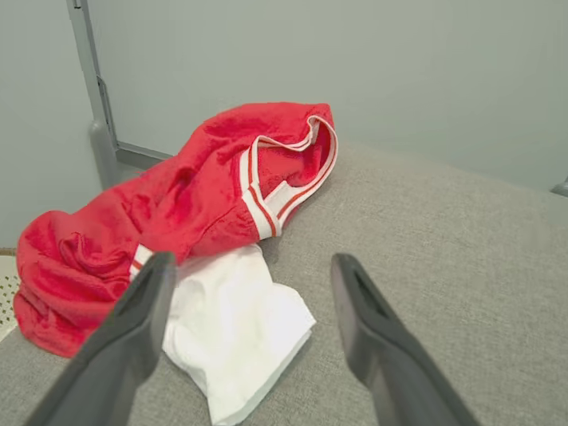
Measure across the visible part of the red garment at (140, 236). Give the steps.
Actual size ~ 30.0 cm
Edge pixels: (14, 310), (332, 124)
Size in the image = sqrt((332 - 14)**2 + (310 - 124)**2) = 368 px
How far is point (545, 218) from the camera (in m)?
0.338
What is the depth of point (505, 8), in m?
0.545
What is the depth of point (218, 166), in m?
0.290
